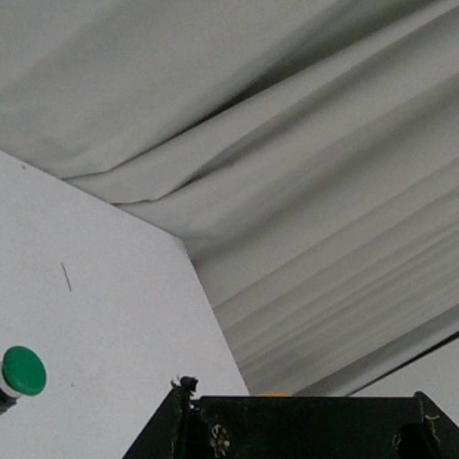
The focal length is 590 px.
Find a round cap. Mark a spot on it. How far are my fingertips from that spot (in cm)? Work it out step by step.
Where the fingertips would meet: pixel (291, 388), depth ~ 10.2 cm
Round cap: pixel (22, 367), depth ~ 41.2 cm
Ahead = object depth - fingertip depth = 41.2 - 10.2 = 31.0 cm
Right of the fingertips ~ -16.0 cm
Down from the fingertips ~ 5.1 cm
Straight-line distance = sqrt(ahead**2 + right**2 + down**2) = sqrt(31.0**2 + (-16.0)**2 + 5.1**2) = 35.3 cm
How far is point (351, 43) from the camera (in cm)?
72.2
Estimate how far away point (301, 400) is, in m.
0.084
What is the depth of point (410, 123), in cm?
93.3
